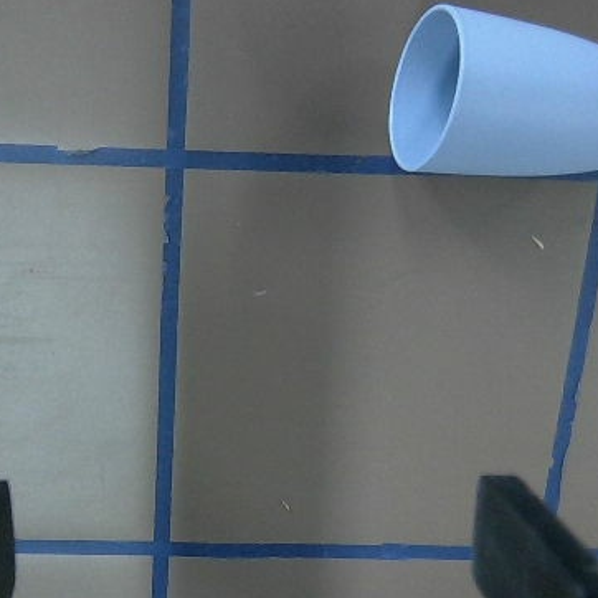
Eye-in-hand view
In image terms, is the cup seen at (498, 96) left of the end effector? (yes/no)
no
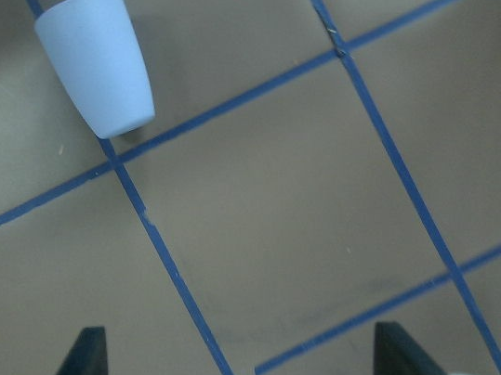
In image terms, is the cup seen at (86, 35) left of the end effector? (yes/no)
yes
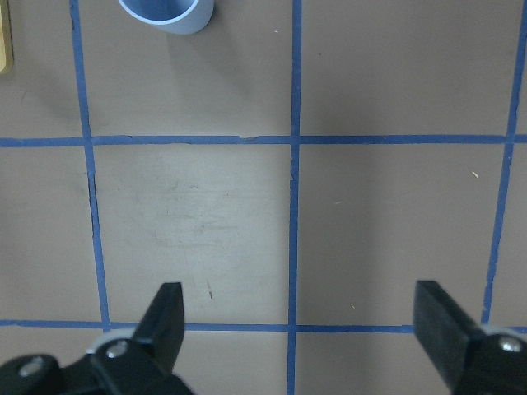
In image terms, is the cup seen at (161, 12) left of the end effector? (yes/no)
yes
